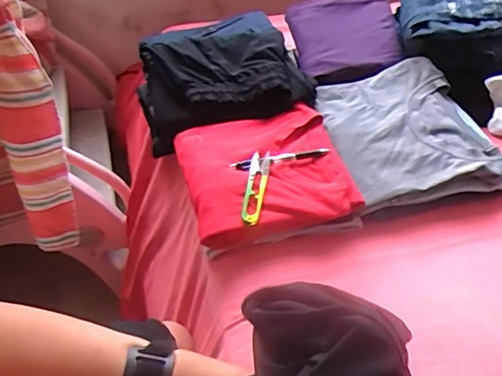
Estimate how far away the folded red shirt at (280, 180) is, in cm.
78.5
